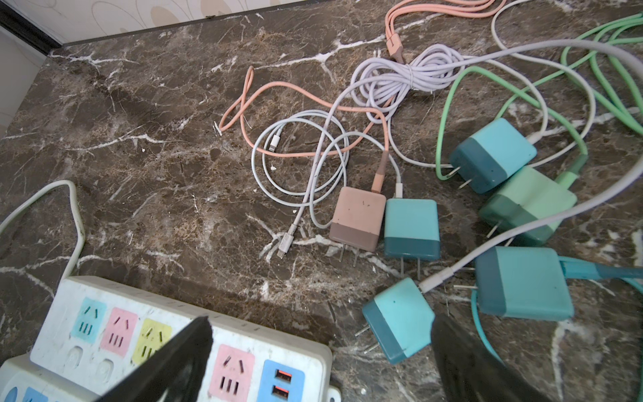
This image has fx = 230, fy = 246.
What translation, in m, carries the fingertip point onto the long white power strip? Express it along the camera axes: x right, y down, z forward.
-0.045, 0.013, -0.006

